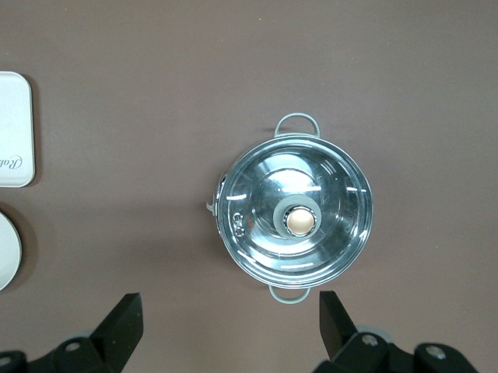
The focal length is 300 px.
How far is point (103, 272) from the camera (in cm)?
61.5
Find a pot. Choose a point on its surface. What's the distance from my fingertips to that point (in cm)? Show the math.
Where the fingertips would meet: at (231, 297), depth: about 16.4 cm
Pot: at (291, 207), depth: about 42.0 cm
Forward = object depth - fingertip depth = 42.0 - 16.4 = 25.6 cm
Right of the fingertips: about 6.7 cm
Down from the fingertips: about -3.2 cm
Distance = sqrt(forward^2 + right^2 + down^2) = sqrt(25.6^2 + 6.7^2 + (-3.2)^2) = 26.7 cm
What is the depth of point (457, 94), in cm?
57.6
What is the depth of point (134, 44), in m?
0.568
